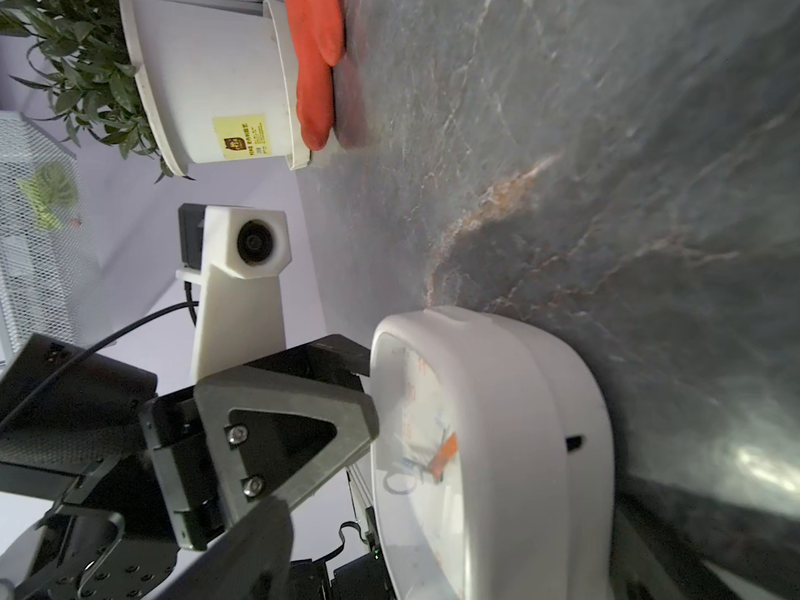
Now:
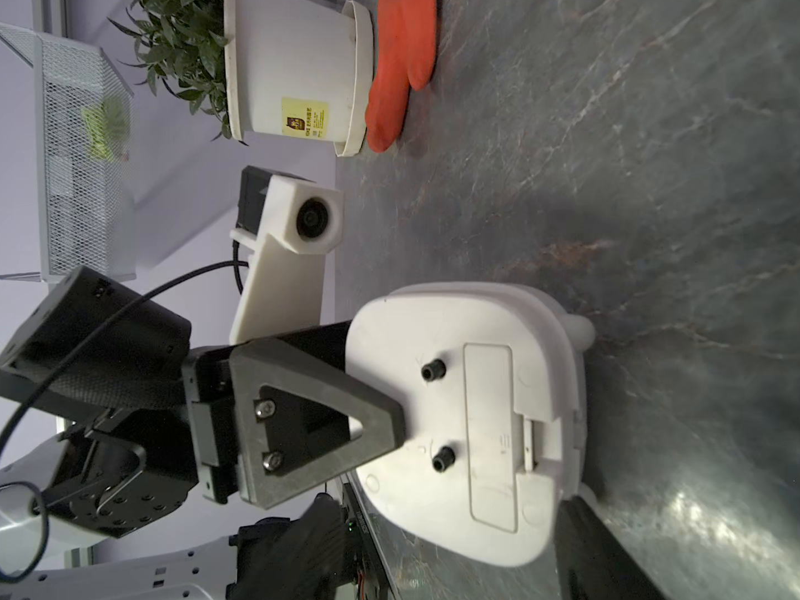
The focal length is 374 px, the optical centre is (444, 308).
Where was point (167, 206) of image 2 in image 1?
[134, 263]
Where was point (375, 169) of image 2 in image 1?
[326, 172]
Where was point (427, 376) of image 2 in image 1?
moved
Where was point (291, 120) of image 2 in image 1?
[229, 141]
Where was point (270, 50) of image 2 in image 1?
[186, 70]
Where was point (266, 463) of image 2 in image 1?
moved
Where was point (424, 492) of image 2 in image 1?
moved
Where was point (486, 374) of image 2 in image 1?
moved
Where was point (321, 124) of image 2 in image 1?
[263, 139]
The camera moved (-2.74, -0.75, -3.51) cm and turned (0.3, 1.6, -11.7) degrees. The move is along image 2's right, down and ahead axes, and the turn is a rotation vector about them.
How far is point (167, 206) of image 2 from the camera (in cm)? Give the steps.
In image 1: (134, 263)
Lens distortion: small
With the camera's turn undone = (134, 263) rotated by (-0.3, -1.6, 11.7) degrees = (132, 200)
Disparity in x = 132 - 167 = -35 px
Pixels from centre = 132 - 444 = -312 px
Depth = (focal length · move right - pixels from centre · move ahead) / disparity = (374 · (-2.74) - (-312) · (-3.51)) / (-35) = (-1024.76 - 1095.12) / (-35) = -2119.88 / (-35) = 60.6 cm
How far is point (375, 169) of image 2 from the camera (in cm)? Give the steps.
In image 1: (326, 172)
Lens distortion: small, but non-square pixels can throw off triangulation
Depth ≈ 41.0 cm
